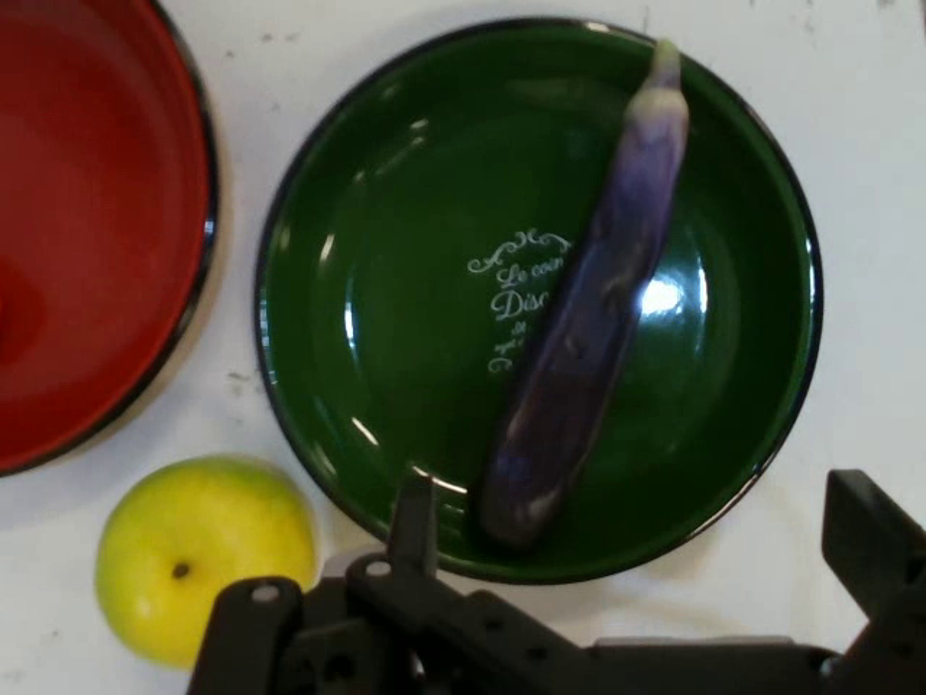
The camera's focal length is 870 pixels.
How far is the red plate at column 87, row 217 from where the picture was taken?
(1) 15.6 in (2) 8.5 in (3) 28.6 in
1
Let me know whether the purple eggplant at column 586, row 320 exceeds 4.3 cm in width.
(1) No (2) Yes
1
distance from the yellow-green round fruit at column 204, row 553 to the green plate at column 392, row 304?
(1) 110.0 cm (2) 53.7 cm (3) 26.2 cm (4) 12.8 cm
4
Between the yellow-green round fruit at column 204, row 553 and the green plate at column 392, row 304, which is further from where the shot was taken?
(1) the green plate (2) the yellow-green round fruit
1
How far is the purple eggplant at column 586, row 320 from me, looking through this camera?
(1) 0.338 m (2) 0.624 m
1
